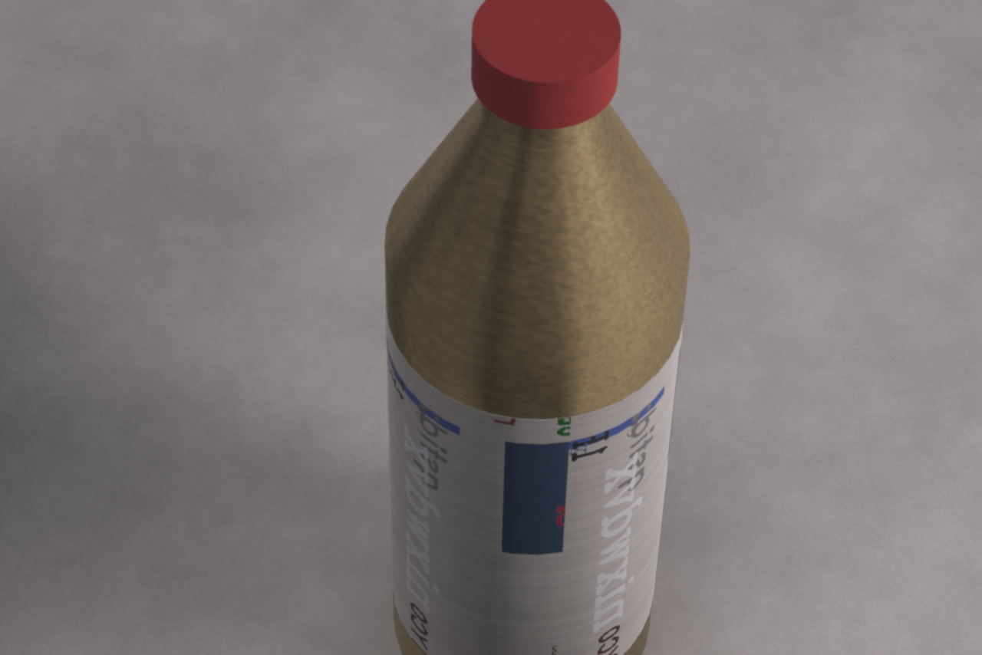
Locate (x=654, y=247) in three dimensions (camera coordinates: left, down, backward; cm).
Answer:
(-3.5, -1.7, -55.5)

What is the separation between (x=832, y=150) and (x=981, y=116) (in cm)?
4.9

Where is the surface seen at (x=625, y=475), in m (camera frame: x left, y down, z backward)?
(-0.031, 0.034, -0.594)

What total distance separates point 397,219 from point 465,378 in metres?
0.038

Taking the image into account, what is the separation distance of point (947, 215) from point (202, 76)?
0.231 meters

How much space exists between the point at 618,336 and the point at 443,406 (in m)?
0.045

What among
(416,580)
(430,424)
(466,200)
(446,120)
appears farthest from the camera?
(446,120)

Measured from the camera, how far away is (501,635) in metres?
0.631

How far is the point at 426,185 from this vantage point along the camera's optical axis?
55.7cm

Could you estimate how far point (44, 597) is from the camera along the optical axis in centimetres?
68.3

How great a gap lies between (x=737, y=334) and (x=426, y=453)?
17.7 cm

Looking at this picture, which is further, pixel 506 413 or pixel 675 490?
pixel 675 490

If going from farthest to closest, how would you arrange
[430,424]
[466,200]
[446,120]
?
1. [446,120]
2. [430,424]
3. [466,200]

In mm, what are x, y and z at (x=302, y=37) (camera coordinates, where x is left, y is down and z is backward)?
(59, -91, -822)

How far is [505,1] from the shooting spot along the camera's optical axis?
20.86 inches

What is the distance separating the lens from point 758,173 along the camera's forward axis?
78.6 cm

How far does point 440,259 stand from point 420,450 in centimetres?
6.0

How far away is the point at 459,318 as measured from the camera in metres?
0.552

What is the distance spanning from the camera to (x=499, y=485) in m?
0.586

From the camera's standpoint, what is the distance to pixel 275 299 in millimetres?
751

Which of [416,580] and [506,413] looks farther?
[416,580]

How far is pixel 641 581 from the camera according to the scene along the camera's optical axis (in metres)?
0.640

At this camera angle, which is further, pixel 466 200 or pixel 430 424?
pixel 430 424
